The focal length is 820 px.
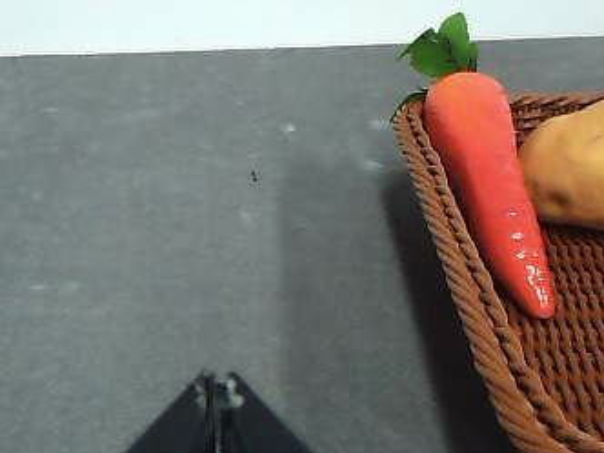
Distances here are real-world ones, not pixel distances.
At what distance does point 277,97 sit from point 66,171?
0.646 feet

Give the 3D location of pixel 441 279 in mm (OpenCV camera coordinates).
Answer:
(68, 26, 417)

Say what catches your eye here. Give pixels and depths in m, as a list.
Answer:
- orange-red carrot (492, 190): 0.395 m

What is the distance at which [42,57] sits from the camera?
0.76 metres

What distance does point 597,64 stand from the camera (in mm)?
726

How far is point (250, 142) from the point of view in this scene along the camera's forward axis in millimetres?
573

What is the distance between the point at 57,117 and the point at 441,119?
31.8cm

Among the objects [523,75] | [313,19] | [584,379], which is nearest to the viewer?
[584,379]

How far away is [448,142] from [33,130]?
12.65 inches

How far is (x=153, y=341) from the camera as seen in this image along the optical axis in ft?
1.20

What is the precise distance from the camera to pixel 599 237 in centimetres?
43.6

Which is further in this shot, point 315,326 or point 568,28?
point 568,28

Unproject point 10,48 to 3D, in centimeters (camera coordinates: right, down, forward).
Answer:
(-27.6, -16.9, 76.3)

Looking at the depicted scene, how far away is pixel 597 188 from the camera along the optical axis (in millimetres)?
415

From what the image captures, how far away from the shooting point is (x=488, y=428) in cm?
32.4

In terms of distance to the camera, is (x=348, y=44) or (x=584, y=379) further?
(x=348, y=44)

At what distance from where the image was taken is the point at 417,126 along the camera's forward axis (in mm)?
436

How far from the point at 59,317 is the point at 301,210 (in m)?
0.16
